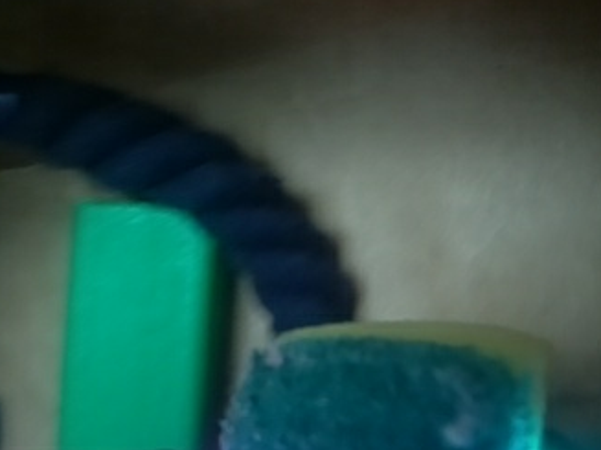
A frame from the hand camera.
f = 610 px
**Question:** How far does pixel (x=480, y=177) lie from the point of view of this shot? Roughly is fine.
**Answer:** 11 cm

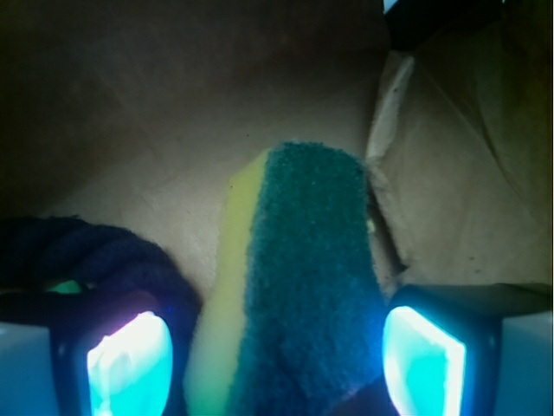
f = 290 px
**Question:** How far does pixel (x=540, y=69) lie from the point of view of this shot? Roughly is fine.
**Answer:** 8 cm

